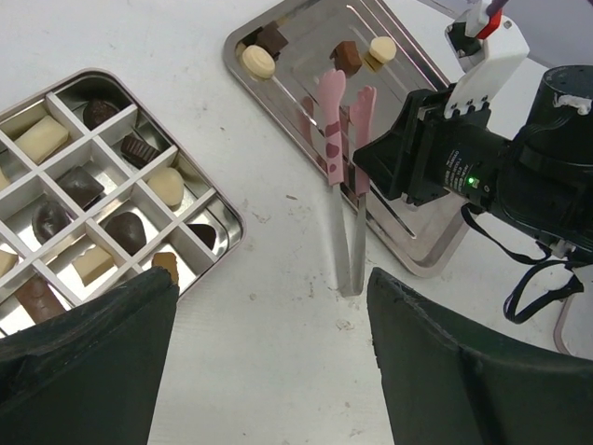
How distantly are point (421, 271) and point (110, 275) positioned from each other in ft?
1.059

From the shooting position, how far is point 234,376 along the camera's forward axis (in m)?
0.347

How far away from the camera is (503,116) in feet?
1.981

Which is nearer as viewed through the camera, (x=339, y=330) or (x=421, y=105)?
(x=421, y=105)

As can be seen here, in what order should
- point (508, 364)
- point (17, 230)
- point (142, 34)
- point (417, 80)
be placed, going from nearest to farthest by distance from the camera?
point (508, 364) < point (17, 230) < point (142, 34) < point (417, 80)

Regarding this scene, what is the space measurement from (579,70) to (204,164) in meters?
0.297

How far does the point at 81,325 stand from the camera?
88 mm

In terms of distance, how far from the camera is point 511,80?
635mm

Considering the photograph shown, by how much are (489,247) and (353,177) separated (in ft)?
0.700

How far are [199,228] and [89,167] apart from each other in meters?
0.100

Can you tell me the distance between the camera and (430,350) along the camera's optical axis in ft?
0.283

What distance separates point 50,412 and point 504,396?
7.4 cm

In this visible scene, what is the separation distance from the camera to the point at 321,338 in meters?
0.390

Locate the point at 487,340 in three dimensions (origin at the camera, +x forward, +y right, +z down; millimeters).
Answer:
(82, 38, 24)

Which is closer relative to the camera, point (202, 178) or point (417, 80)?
point (202, 178)

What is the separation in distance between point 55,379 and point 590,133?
292mm

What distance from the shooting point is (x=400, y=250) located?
1.488ft

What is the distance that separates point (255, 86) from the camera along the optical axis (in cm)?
42.4

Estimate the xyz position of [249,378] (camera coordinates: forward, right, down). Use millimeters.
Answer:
(351, -42, 137)

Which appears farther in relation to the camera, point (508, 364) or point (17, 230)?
point (17, 230)

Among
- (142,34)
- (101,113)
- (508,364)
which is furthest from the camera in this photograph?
(142,34)

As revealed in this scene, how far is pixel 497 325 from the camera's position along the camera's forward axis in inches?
19.35

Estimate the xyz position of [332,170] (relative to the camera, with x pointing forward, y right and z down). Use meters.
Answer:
(0.434, 0.038, -0.055)
